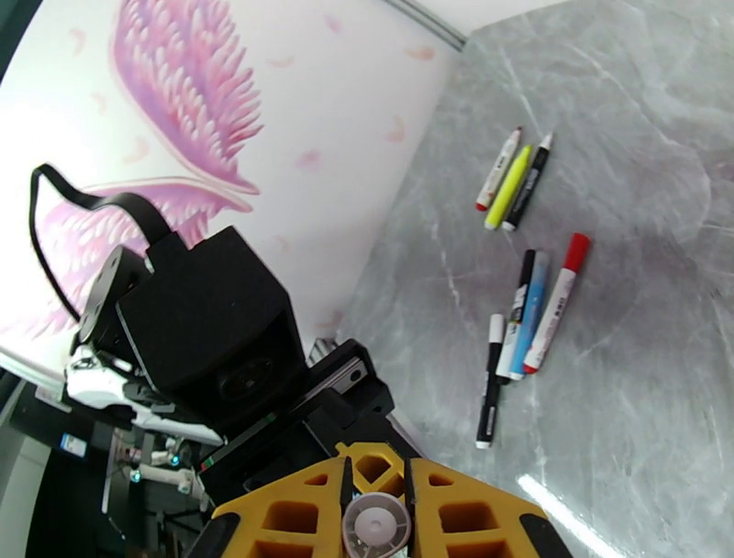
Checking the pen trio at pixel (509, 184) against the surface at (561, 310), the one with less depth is the surface at (561, 310).
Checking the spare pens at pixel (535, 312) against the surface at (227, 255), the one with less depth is the surface at (227, 255).
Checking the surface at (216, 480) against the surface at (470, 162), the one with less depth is the surface at (216, 480).
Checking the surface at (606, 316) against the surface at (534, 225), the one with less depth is the surface at (606, 316).
